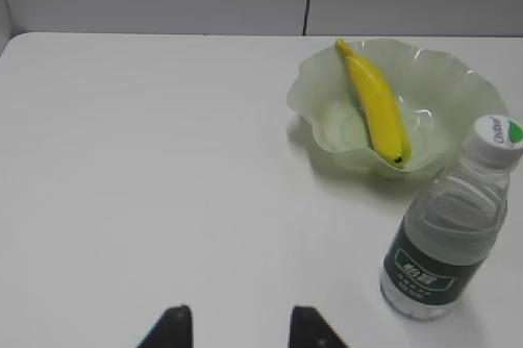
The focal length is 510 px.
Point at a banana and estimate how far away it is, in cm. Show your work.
Position in the image: (373, 100)
Opposite edges: (360, 106), (393, 95)
Apparent span = sqrt((393 - 360)^2 + (106 - 95)^2) = 35 px
True span: about 3.5 cm
Depth = focal length * true span / apparent span = 510 * 3.5 / 35 = 51.0 cm
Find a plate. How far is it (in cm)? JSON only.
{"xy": [338, 131], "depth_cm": 55.6}
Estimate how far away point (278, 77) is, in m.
0.63
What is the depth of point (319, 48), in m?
0.67
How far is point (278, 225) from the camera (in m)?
0.46
